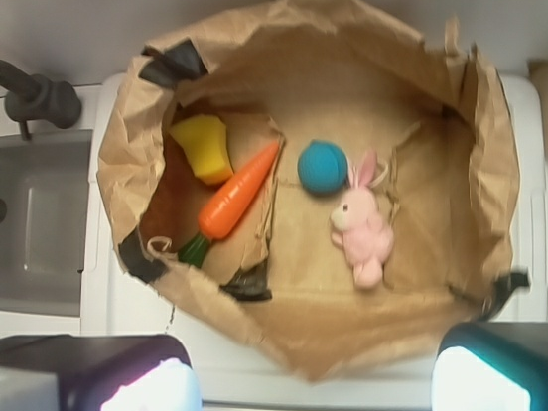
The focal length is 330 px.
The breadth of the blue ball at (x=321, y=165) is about 4.0 centimeters.
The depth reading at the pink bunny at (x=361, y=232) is 25.3 centimeters.
